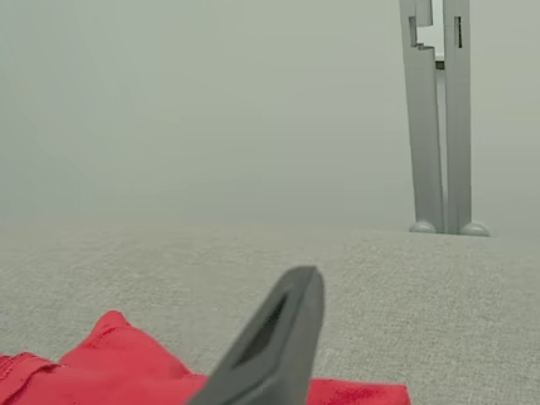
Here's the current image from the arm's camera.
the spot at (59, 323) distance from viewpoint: 444 mm
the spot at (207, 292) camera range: 449 mm
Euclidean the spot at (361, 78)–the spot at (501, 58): 176 mm
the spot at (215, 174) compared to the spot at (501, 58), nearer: The spot at (501, 58)
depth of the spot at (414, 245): 474 mm
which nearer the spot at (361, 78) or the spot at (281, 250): The spot at (281, 250)
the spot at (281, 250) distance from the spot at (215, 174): 454 mm
